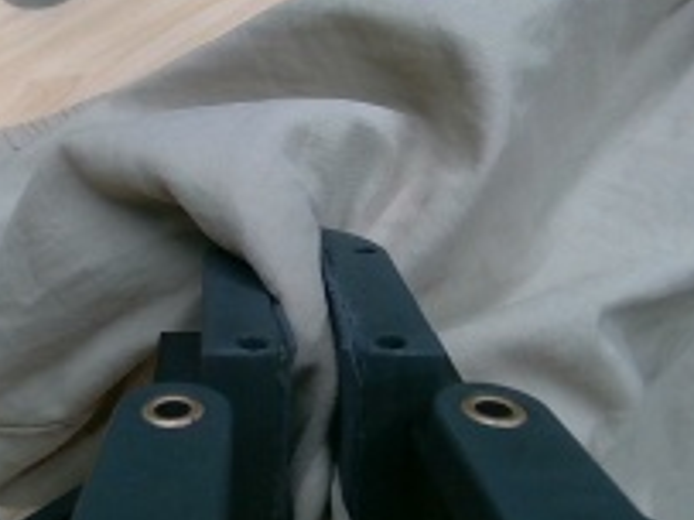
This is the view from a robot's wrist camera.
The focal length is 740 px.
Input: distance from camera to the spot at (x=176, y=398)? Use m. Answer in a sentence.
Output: The spot at (x=176, y=398) has a depth from the camera of 0.072 m.
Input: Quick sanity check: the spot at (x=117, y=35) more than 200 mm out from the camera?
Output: Yes
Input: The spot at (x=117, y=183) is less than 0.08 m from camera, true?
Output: No
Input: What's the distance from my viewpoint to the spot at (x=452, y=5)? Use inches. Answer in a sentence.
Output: Along the camera's viewing axis, the spot at (x=452, y=5) is 5.0 in out.
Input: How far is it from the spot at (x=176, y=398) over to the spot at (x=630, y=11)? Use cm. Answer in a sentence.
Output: A straight line from the spot at (x=176, y=398) to the spot at (x=630, y=11) would be 11.9 cm long.
